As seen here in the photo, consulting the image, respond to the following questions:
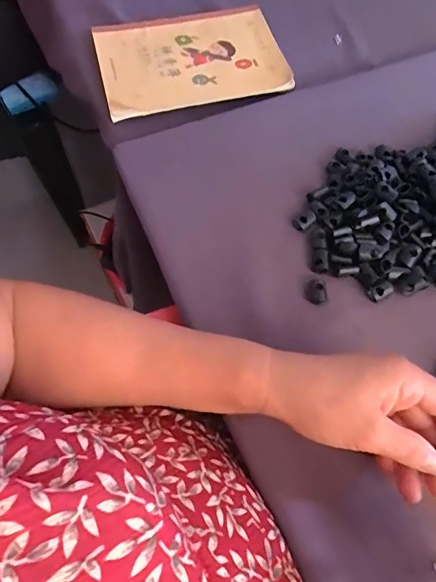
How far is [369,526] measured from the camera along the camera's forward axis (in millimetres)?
305

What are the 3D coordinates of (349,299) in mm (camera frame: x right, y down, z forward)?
(113, 7, 374)

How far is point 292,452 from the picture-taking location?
31.5cm

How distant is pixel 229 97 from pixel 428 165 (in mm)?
223

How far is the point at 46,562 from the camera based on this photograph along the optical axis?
0.162 m

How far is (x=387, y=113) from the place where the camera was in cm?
45.4

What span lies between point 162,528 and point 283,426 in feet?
0.484

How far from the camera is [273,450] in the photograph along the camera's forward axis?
0.315 m

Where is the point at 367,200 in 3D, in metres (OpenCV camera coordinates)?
(0.137, -0.084, 0.397)

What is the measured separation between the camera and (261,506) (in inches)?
11.71

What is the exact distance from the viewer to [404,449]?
10.50 inches

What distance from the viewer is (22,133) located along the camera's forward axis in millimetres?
709

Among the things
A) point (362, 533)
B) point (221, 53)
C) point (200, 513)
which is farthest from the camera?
point (221, 53)

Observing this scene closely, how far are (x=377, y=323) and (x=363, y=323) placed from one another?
12mm

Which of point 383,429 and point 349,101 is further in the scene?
point 349,101

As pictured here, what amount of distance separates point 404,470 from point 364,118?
0.335 meters

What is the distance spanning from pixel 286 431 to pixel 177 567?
5.86 inches

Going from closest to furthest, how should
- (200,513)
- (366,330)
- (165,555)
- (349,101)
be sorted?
(165,555) < (200,513) < (366,330) < (349,101)

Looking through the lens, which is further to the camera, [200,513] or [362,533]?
[362,533]

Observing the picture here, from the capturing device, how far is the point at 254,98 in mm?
481

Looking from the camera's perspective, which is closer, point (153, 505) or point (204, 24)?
point (153, 505)

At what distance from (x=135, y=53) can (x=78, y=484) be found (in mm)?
483

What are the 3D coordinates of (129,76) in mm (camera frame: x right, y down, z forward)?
(-101, -243, 484)
